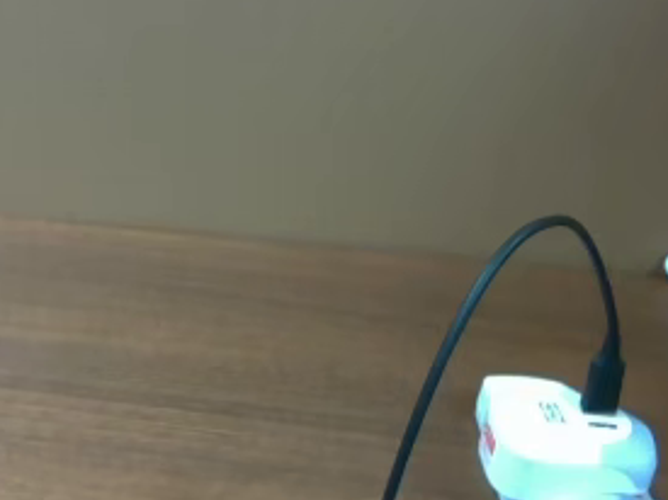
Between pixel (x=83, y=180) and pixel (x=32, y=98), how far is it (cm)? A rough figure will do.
8 cm.

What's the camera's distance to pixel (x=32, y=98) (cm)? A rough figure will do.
59 cm.

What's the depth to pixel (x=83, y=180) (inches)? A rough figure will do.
24 in.

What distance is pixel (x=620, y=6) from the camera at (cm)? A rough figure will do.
59 cm.

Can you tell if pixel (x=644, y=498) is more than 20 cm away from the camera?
Yep.

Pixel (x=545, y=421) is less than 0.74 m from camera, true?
Yep.

